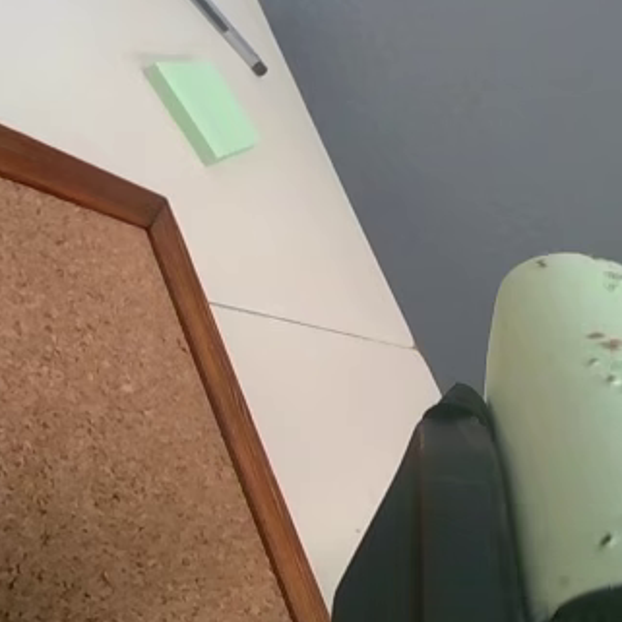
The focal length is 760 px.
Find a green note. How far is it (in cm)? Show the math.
Pixel: (194, 92)
Edge pixels: (174, 60), (232, 153)
Span in pixels = √((232 − 174)² + (153 − 60)²) = 110 px
Actual span ≈ 5.6 cm
Depth = focal length × actual span / span in pixels = 760 × 5.6 / 110 = 38.7 cm
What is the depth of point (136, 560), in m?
0.19
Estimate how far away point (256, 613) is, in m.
0.23
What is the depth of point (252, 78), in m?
0.53
